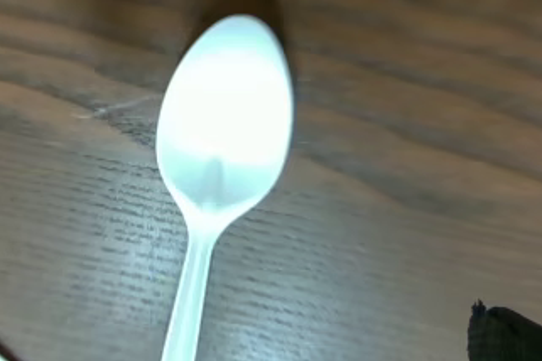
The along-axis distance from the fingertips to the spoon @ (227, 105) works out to 7.2 cm.
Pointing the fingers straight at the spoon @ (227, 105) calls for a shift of 0.6 cm to the right and 1.4 cm up.
